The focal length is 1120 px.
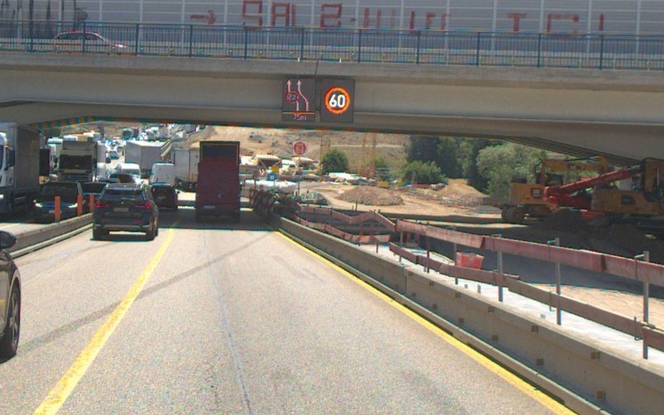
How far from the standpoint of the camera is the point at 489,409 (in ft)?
27.2

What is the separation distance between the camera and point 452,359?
10.7 metres

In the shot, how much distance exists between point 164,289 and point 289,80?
28553 millimetres

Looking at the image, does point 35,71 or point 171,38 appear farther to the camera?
point 171,38

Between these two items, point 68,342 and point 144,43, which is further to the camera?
point 144,43

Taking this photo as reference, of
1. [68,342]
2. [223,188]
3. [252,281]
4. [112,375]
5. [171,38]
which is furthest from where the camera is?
[171,38]

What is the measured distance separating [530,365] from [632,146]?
66.7 m

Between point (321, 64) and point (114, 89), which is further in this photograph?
point (321, 64)

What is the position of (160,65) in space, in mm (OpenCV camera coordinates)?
(-7086, -5582, 45838)

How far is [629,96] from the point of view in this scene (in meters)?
45.2

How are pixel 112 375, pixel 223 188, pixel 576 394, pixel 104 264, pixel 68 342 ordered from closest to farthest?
1. pixel 576 394
2. pixel 112 375
3. pixel 68 342
4. pixel 104 264
5. pixel 223 188

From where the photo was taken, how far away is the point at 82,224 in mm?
36883

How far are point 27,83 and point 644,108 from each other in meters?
25.8

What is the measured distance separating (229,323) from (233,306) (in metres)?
2.10

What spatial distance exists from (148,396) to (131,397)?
7.5 inches

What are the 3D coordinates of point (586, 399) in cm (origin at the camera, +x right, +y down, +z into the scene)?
(182, 131, 823)

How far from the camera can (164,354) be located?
420 inches

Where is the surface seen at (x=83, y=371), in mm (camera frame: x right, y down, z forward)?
(-2110, 1331, 9412)

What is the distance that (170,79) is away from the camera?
1866 inches

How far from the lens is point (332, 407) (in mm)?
8169

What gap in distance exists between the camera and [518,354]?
10153 mm

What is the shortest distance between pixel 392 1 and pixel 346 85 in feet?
46.3

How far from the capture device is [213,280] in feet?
63.5
